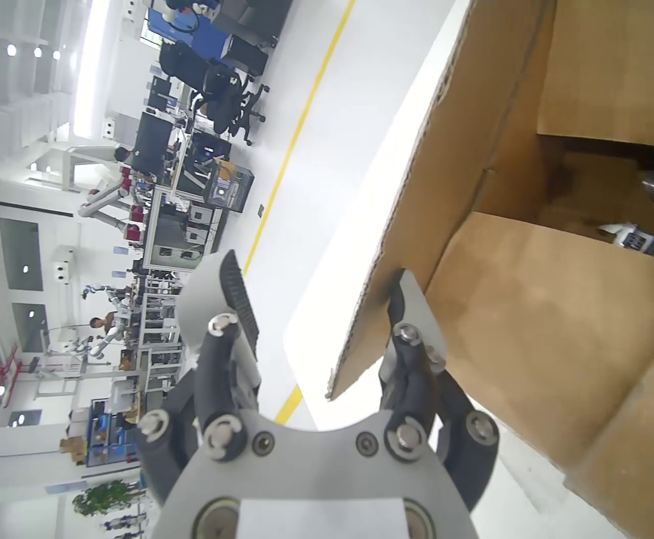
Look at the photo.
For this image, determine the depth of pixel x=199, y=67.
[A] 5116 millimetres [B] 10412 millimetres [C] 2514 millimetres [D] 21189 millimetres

[C]

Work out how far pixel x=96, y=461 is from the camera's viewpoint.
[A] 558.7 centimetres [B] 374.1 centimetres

[B]

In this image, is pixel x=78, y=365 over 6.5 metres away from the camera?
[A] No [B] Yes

[A]

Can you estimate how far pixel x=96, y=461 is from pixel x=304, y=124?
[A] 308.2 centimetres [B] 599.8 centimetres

[B]

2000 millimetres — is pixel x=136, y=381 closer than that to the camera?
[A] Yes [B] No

[B]

